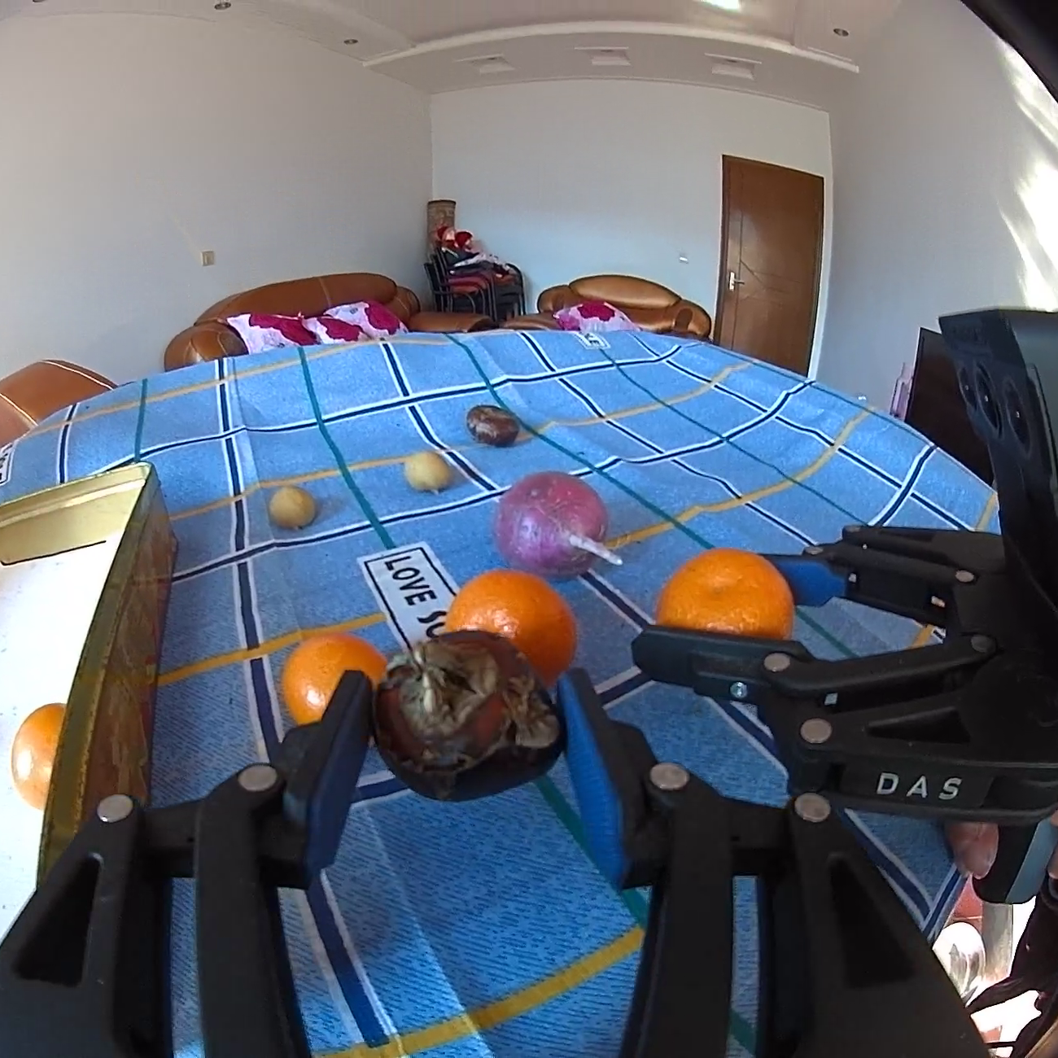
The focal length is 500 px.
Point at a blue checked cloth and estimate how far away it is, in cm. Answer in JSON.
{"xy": [470, 931], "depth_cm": 10.4}
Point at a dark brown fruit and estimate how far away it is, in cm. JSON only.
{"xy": [466, 725], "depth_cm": 10.0}
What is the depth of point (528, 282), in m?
3.882
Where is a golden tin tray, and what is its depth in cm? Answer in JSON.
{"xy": [100, 531], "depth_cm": 25.2}
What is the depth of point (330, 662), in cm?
14.8
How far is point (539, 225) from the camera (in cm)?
356.0
